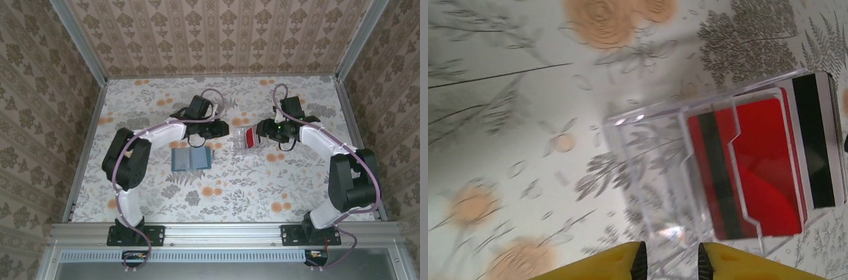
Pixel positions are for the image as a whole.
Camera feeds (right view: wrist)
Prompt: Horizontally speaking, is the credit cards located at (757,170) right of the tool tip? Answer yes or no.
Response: yes

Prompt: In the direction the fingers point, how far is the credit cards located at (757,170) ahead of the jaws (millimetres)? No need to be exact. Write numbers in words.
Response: seventy-eight millimetres

